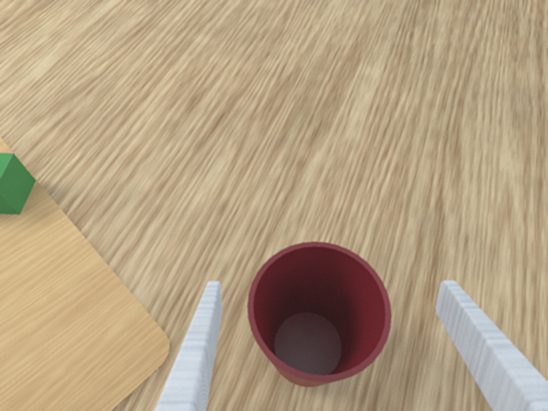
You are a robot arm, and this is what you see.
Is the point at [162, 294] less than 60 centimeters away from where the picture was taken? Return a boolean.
true

